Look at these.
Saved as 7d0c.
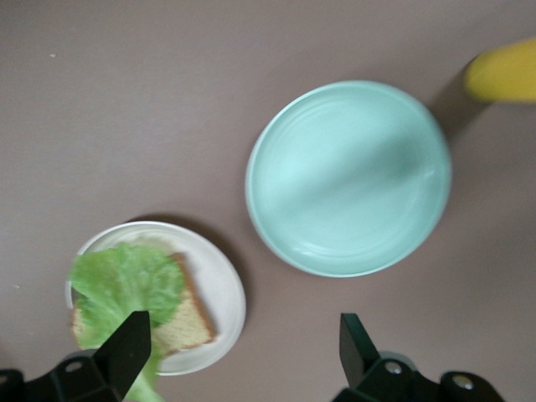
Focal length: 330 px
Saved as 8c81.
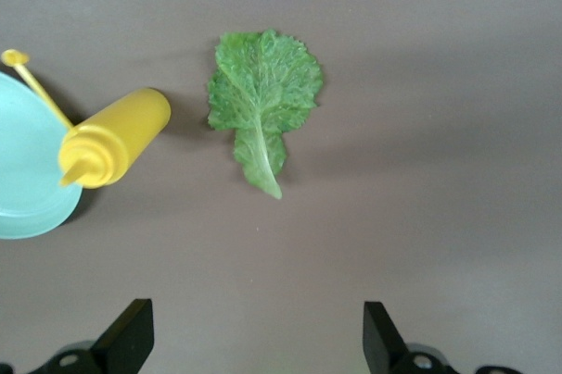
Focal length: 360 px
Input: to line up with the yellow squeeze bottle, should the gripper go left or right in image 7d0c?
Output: right
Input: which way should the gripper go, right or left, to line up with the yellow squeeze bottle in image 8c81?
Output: left
